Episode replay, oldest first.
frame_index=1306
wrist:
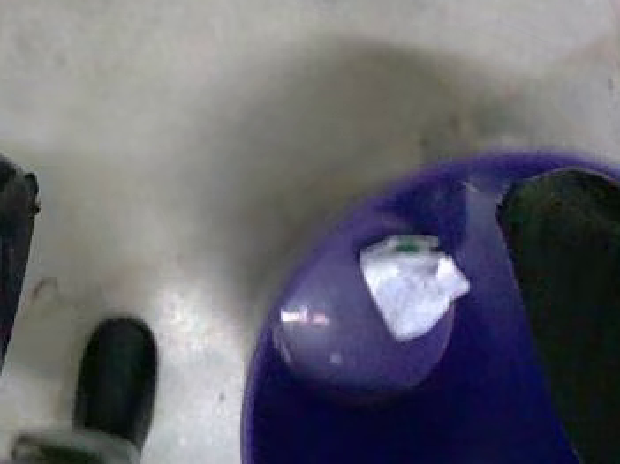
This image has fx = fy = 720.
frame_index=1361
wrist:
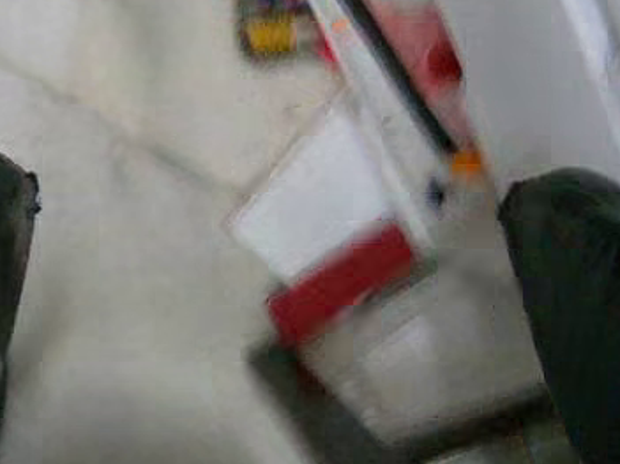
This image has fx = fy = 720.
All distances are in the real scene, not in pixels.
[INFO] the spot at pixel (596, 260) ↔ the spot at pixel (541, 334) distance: 0.7 inches
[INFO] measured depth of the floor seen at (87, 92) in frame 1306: 24.2 inches
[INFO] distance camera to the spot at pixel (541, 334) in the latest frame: 3.9 inches
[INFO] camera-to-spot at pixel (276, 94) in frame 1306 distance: 25.5 inches
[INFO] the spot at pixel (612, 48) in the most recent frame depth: 12.9 inches
